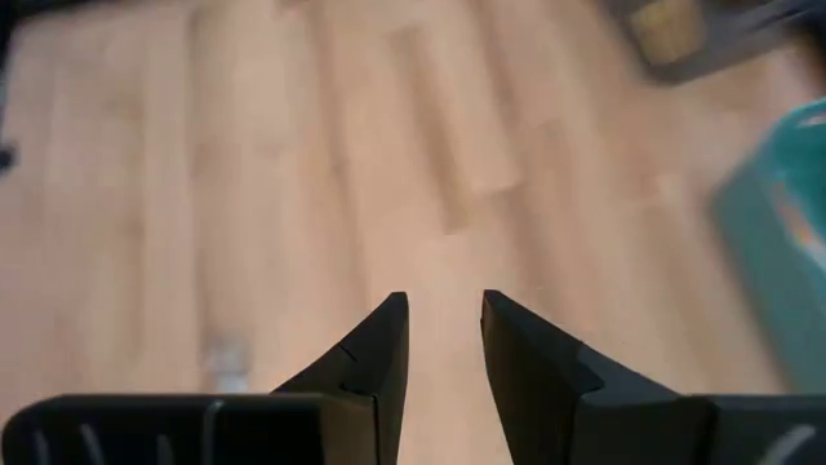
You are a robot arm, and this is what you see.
### The teal bin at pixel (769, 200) sideways from the fingers: how far? Reply in plain English.
Maybe 0.191 m right.

### Question for the scene: gripper goes 0.3 m ahead in its facing direction — is the teal bin still beyond it? (Y/N)
N

